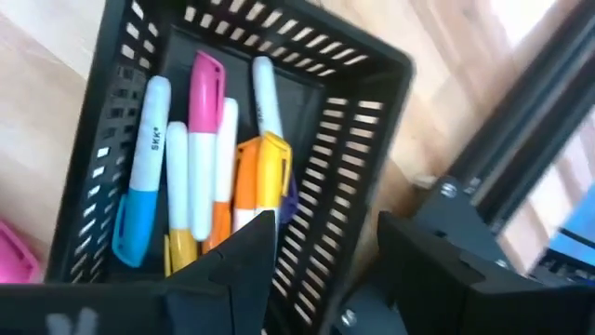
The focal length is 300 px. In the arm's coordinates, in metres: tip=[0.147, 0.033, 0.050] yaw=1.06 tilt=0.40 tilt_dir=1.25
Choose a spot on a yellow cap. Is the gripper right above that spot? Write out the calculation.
Yellow cap: pixel (273, 170)
Going straight down, the gripper lands at: (281, 178)
Gap right in the image ≈ -0.004 m
Gap up in the image ≈ 0.005 m
Image right, in the arm's axes = (cos(yaw), sin(yaw)) = (cos(1.06), sin(1.06)) = (0.489, 0.872)
Image up, in the arm's axes = (-sin(yaw), cos(yaw)) = (-0.872, 0.489)
Move = gap right · image right + gap up · image up = -0.004 · (0.489, 0.872) + 0.005 · (-0.872, 0.489) = (-0.006, -0.001) m
New position = tip + move = (0.147, 0.033) + (-0.006, -0.001) = (0.141, 0.032) m
Distance to move = √((-0.006)² + (-0.001)²) = 0.006 m
Lined up (within 0.02 m)? 0.006 < 0.02, so yes
